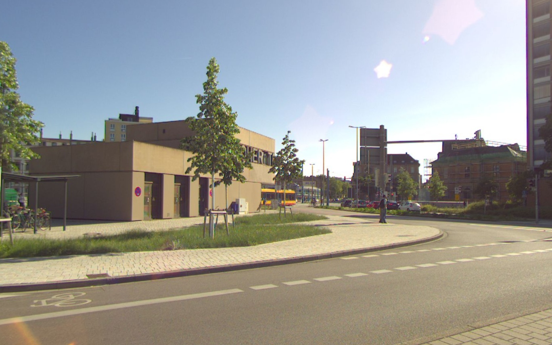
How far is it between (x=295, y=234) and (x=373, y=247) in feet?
13.8

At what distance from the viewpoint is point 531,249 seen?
1106 centimetres

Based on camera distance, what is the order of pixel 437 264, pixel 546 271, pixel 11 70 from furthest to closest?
pixel 11 70 > pixel 437 264 > pixel 546 271

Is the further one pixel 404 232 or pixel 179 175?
pixel 179 175

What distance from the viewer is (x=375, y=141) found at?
88.5 ft

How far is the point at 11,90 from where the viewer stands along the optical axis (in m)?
11.7

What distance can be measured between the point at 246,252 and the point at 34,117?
723 cm

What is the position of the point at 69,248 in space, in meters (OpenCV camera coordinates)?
(-5.68, 2.01, 10.61)

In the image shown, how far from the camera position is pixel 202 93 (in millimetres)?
13671

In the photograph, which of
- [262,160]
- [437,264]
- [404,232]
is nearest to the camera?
[437,264]

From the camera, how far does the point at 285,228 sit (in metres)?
16.0

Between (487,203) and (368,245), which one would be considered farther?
(487,203)

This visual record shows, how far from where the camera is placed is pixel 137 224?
66.6 feet

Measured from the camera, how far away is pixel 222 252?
387 inches

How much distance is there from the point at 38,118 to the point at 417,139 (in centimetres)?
2327

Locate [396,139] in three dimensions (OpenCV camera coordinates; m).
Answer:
(7.94, -2.13, 26.90)

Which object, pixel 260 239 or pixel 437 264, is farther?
pixel 260 239

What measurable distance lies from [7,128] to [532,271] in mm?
13347

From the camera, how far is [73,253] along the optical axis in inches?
400

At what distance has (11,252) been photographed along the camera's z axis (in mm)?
10042

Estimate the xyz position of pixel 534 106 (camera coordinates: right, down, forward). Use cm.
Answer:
(4697, -1157, 7505)

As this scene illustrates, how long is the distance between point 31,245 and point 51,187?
16.3 meters

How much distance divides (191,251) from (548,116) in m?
50.4
